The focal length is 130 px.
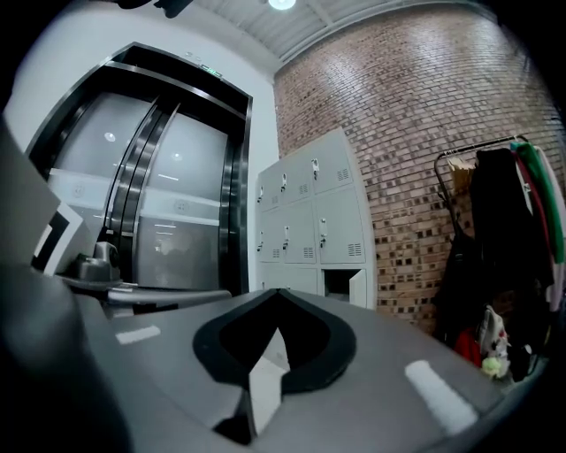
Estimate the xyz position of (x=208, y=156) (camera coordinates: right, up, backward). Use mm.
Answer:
(-774, 704, -1198)

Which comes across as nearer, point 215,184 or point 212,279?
point 212,279

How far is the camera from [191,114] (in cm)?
105.2

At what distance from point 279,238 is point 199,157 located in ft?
3.635

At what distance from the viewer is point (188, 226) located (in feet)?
3.206

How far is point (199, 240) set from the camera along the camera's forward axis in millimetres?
1024

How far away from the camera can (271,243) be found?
1070 mm

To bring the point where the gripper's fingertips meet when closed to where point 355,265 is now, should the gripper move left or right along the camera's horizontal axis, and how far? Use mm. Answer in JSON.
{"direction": "right", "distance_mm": 391}

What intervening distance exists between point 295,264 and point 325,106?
1.887 meters

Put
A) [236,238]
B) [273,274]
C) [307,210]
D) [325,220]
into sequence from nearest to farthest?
[325,220] → [307,210] → [273,274] → [236,238]

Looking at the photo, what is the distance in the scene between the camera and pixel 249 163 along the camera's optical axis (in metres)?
1.317

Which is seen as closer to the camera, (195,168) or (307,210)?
(307,210)

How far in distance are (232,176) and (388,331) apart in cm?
154.5

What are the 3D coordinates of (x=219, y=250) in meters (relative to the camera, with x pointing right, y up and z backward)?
(-0.574, -0.245, -1.139)

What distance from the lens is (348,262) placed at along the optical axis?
666 millimetres

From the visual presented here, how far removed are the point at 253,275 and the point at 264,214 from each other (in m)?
0.546

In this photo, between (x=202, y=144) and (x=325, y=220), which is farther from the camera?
(x=202, y=144)

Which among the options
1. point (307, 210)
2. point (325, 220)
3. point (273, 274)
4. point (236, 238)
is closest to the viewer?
point (325, 220)

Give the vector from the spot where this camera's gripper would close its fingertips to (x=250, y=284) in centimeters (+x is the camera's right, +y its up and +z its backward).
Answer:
(-26.7, -46.5, -96.3)

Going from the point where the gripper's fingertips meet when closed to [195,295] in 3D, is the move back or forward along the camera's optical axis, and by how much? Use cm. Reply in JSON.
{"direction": "back", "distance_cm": 1.8}

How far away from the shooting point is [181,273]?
2.836 feet

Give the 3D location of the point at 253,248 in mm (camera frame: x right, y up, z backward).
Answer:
(-263, -217, -1166)

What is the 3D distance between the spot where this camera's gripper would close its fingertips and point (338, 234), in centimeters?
69.9

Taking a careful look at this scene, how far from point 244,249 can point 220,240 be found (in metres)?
0.266

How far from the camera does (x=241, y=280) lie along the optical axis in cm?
101.9

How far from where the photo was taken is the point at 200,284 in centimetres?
95.3

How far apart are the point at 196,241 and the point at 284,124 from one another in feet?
6.557
